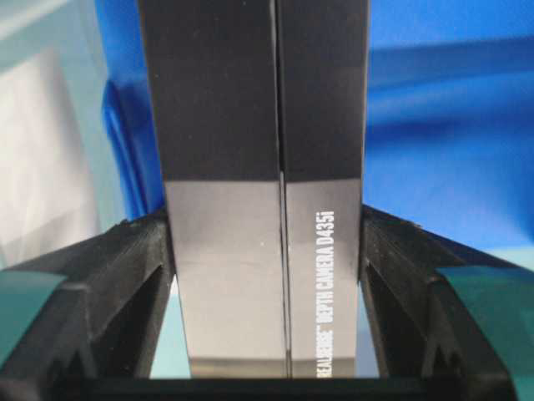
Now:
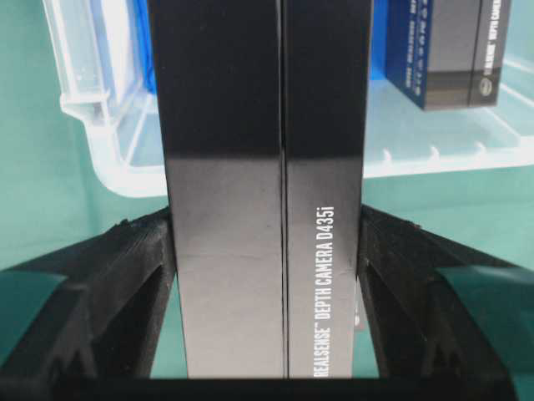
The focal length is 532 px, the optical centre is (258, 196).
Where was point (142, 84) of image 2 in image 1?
hidden
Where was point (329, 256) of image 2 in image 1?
moved
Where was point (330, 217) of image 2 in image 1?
moved
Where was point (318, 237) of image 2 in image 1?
moved
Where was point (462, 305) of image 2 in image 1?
on the gripper
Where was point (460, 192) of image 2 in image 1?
out of view
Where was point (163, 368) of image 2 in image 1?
out of view
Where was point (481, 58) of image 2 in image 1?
out of view
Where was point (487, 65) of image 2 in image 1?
out of view
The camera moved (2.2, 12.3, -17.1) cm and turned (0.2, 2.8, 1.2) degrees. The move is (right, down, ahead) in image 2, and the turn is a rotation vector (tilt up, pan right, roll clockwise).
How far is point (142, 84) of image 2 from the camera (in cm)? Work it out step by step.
In image 1: hidden, so can't triangulate
Depth ≈ 40.6 cm
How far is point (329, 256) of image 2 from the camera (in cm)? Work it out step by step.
In image 1: it moved, so can't triangulate
Depth ≈ 15.4 cm
